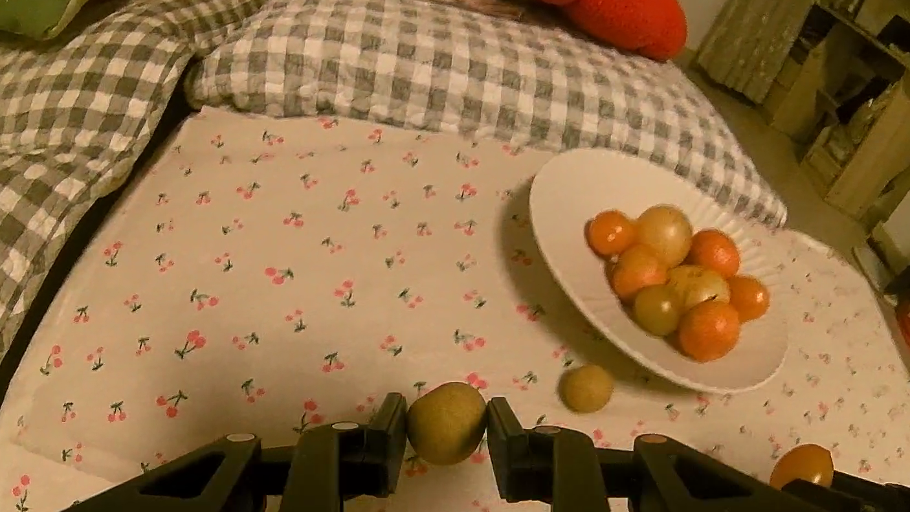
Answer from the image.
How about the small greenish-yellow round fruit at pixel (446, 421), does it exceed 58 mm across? No
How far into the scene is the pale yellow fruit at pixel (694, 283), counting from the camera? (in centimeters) The depth is 27.7 cm.
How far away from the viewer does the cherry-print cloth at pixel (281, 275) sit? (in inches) I'd say 10.7 in.
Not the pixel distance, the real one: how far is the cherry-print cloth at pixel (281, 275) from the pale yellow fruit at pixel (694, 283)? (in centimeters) Estimated: 25.4 cm.
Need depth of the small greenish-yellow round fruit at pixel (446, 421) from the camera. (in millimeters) 141 mm or so.
